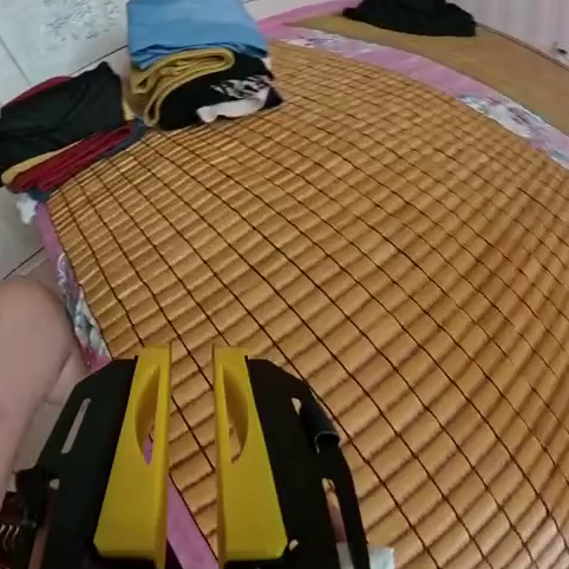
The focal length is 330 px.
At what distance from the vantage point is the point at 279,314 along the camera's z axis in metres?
0.346

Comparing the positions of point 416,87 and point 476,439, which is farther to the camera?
point 416,87

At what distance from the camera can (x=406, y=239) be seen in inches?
15.65

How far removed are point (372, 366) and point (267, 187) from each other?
0.280m

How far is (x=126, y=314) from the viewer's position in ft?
1.163

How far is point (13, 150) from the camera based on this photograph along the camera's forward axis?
0.472 m

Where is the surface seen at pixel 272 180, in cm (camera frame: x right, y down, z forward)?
(-1.3, -14.8, 47.3)

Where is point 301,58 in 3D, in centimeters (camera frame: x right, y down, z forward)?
(7.4, -56.5, 76.4)

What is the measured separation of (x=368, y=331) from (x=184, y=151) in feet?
1.389

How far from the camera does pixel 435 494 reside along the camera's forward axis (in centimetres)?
24.1

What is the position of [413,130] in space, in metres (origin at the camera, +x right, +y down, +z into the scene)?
(0.227, -0.261, 0.539)

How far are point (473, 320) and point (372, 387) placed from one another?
0.455ft

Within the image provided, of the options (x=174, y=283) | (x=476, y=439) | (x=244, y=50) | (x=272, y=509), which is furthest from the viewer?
(x=244, y=50)

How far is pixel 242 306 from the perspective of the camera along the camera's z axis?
35.3 cm

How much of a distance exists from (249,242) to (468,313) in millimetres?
258

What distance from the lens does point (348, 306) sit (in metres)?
0.347

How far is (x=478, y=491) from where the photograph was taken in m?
0.239

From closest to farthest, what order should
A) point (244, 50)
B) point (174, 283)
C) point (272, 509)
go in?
point (272, 509)
point (174, 283)
point (244, 50)

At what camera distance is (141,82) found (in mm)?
523

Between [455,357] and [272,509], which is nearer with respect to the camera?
[272,509]

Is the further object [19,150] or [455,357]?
[19,150]

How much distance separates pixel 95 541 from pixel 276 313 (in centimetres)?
30.4

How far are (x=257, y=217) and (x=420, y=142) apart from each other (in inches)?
12.23
